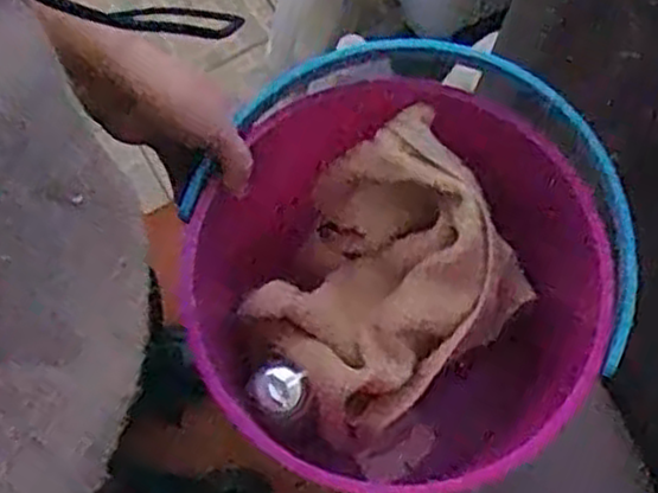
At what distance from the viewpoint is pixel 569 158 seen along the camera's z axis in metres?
0.556

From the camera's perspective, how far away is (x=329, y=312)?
0.646m

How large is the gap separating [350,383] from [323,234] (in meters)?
0.117

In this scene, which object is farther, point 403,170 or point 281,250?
point 281,250

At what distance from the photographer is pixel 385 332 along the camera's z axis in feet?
2.077

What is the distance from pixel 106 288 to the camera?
13.61 inches

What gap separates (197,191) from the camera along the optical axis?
21.82 inches

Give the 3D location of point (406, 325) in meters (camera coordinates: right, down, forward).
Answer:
(0.054, 0.055, 0.627)

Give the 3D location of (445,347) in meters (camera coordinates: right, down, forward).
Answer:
(0.079, 0.069, 0.613)

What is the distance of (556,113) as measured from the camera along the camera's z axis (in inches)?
21.59

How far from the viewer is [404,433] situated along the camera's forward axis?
2.479ft

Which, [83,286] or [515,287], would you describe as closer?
[83,286]

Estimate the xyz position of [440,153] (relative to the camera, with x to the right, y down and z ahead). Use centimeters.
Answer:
(7.2, -6.0, 58.3)

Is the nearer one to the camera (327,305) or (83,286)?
(83,286)

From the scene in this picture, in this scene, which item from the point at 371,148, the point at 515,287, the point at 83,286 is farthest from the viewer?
the point at 515,287

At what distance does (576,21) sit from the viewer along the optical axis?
1.069m

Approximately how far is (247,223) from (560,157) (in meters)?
0.248

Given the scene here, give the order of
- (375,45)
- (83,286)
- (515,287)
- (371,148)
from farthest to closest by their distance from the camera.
(515,287) > (371,148) > (375,45) > (83,286)

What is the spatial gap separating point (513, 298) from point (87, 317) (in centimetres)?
41.4

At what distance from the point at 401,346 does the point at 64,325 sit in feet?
1.142

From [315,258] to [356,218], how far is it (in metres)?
0.049

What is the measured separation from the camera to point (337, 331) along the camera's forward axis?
2.115ft

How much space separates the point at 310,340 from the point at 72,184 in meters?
0.330
